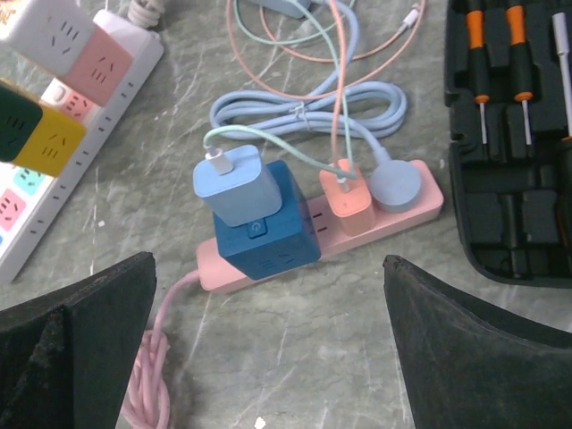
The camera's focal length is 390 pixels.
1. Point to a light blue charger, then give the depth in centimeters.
x=231, y=183, 22 cm
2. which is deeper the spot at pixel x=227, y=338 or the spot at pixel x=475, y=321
spot at pixel x=227, y=338
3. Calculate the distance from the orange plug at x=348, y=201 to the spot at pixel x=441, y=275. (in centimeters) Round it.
11
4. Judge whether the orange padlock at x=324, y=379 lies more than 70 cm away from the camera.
No orange padlock in this image
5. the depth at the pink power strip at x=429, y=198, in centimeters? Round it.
29
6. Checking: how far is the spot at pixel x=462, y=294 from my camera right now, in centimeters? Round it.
10
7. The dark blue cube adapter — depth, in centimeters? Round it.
25
